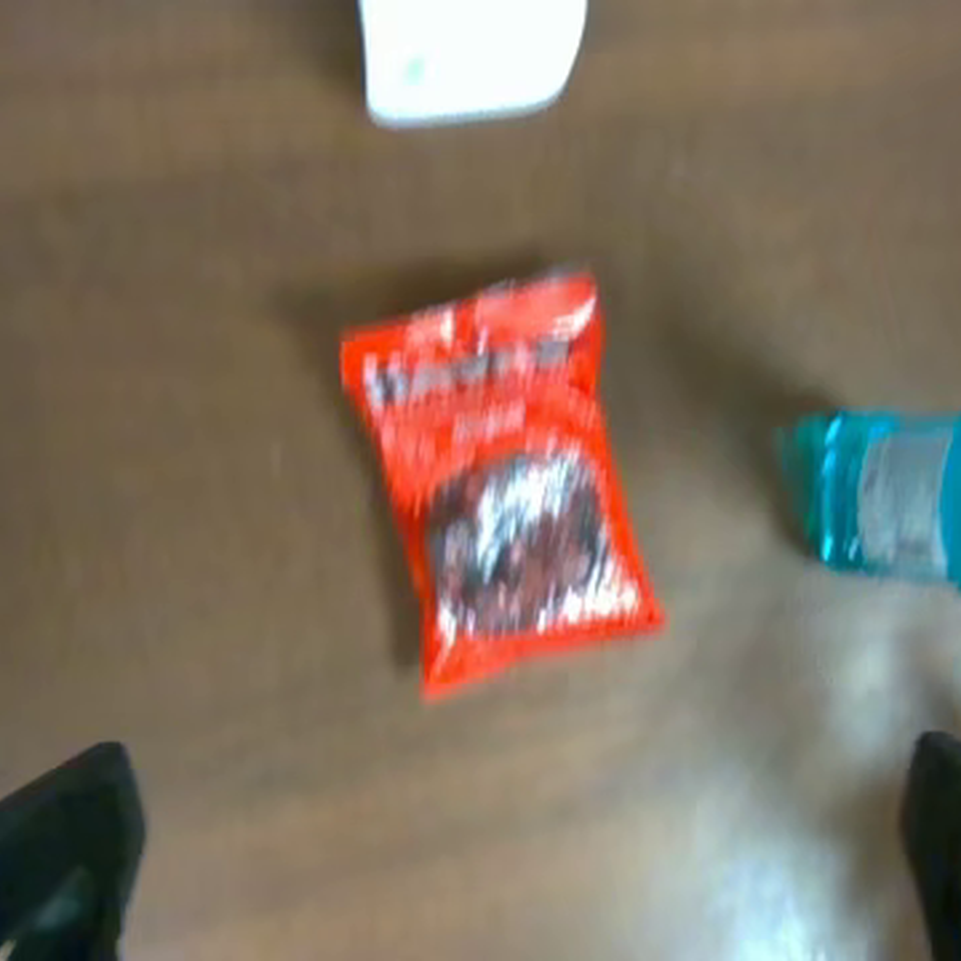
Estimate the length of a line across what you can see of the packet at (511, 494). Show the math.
Actual size: about 15.4 cm
Edges: (461, 302), (553, 650)
Size in pixels = sqrt((553 - 461)^2 + (650 - 302)^2) = 360 px
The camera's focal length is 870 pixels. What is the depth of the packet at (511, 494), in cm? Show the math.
Depth = focal length * actual size / size in pixels = 870 * 15.4 / 360 = 37.2 cm
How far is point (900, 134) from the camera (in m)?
0.44
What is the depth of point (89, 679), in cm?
36.3
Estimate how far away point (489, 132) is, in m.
0.40
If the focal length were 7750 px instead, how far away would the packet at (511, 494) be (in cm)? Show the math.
Depth = focal length * actual size / size in pixels = 7750 * 15.4 / 360 = 331.5 cm
